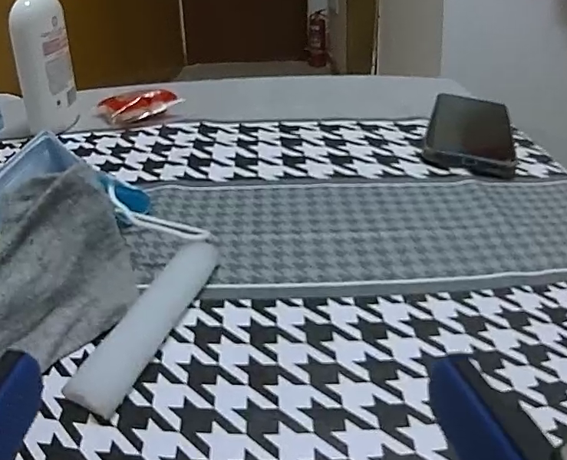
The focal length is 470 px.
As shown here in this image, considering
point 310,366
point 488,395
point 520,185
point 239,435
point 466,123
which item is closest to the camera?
point 488,395

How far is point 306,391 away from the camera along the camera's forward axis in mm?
176

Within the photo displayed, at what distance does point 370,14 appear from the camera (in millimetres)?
2543

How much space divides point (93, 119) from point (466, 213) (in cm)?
37.1

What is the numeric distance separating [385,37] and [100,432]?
2.005 meters

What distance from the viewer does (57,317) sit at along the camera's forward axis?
188mm

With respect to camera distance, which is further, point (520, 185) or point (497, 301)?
point (520, 185)

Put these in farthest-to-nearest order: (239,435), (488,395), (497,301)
(497,301), (239,435), (488,395)

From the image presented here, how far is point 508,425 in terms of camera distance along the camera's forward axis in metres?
0.079

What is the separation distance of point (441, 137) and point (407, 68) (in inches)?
54.09

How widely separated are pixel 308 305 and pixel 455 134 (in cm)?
22.9

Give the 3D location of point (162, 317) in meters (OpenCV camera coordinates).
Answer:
(-0.052, 0.038, 0.198)

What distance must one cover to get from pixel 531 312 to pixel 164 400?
175 mm

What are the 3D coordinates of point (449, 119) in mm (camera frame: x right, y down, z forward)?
(151, -97, 396)

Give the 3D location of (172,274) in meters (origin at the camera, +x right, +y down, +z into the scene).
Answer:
(-0.053, 0.021, 0.219)

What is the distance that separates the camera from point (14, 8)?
1.144ft

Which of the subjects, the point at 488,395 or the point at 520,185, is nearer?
the point at 488,395

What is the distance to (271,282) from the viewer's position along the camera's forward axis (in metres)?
0.233

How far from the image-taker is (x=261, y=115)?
0.441 meters

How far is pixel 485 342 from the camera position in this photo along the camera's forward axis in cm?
19.5

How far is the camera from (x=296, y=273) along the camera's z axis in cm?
23.9

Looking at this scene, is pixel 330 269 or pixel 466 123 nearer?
pixel 330 269

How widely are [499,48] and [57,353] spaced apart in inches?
55.60
